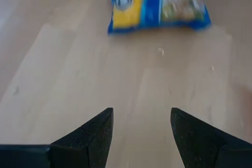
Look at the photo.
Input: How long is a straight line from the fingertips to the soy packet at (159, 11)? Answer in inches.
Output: 5.0 in.
